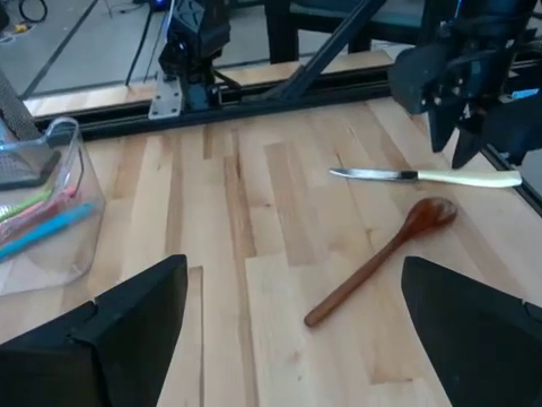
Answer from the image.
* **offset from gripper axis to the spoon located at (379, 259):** 10.4 centimeters right, 11.8 centimeters down
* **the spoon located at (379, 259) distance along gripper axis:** 22.8 centimeters
